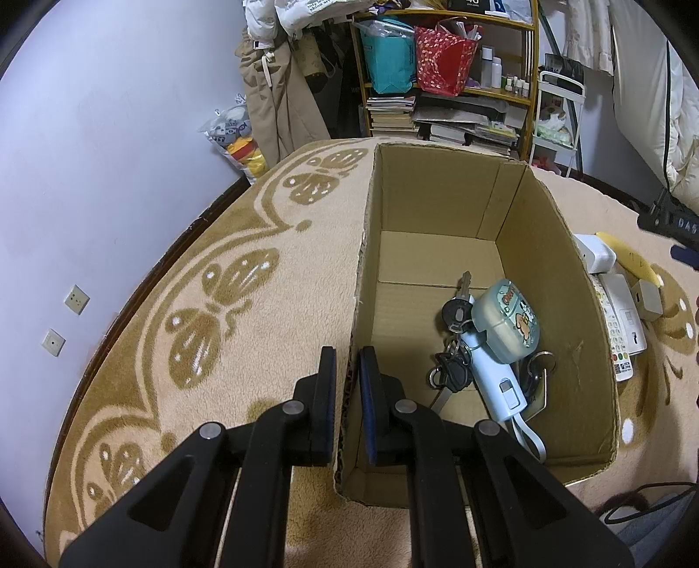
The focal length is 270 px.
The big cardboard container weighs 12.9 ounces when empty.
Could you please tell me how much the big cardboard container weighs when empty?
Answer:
The big cardboard container weighs 12.9 ounces when empty.
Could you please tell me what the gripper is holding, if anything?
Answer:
Nothing, its jaws are open
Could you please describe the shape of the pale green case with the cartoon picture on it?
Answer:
The case has a rounded shape.
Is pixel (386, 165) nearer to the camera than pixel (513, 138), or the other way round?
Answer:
Pixel (386, 165) sits closer.
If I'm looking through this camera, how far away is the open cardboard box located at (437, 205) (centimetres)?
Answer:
24.7 centimetres or so.
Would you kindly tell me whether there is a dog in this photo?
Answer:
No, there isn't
